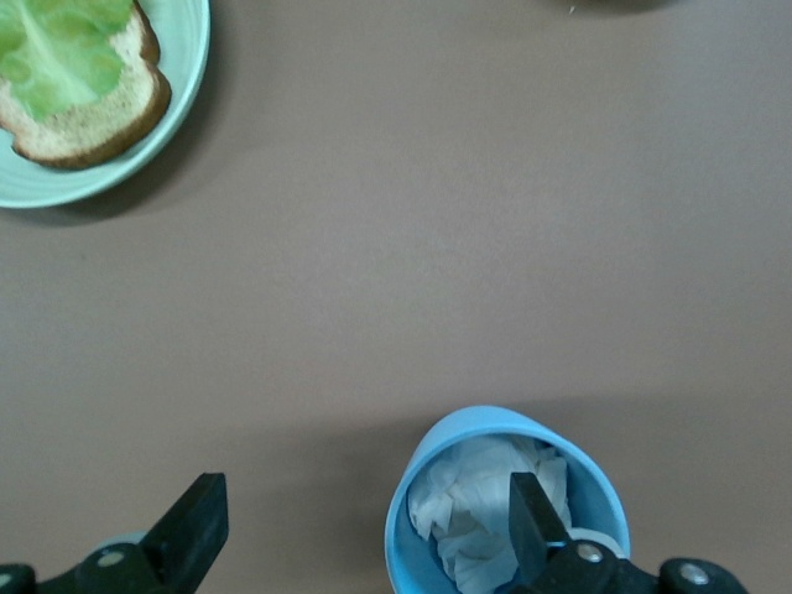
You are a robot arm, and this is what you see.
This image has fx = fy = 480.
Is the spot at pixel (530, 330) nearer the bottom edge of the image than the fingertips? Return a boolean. false
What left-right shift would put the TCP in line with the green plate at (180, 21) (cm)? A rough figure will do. left by 12
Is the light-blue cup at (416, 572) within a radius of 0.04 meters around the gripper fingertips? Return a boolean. false
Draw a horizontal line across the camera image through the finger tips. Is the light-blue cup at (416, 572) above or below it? below
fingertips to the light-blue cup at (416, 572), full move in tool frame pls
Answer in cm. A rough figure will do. right by 2; down by 5; forward by 2
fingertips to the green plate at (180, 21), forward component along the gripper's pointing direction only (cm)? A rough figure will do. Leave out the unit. 13
